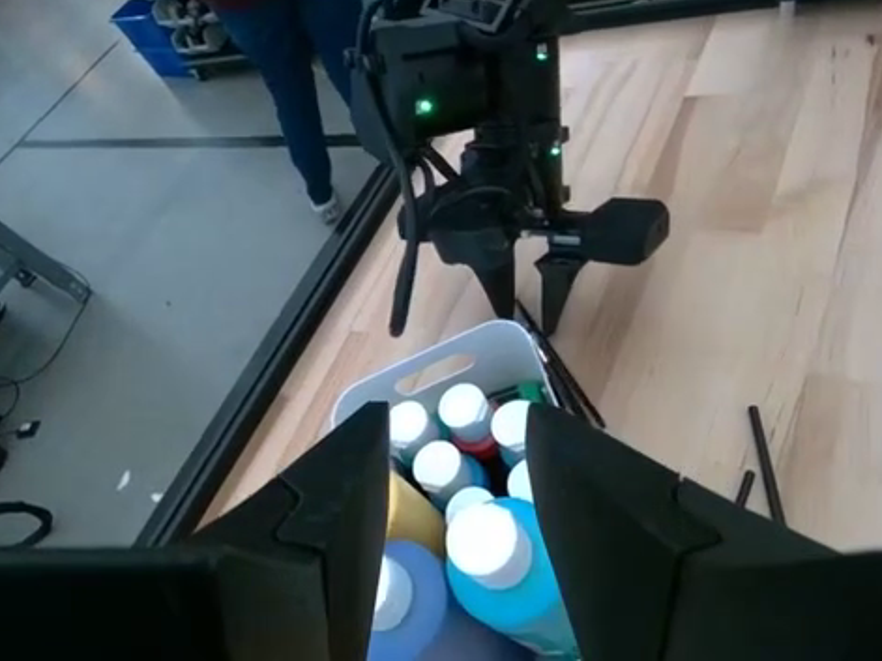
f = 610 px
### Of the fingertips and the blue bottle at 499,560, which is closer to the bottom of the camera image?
The blue bottle at 499,560

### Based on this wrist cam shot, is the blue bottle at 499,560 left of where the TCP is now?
No

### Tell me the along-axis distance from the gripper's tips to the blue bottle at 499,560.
7.5 centimetres

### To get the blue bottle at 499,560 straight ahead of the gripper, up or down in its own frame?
Down

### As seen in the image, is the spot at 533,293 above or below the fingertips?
Above

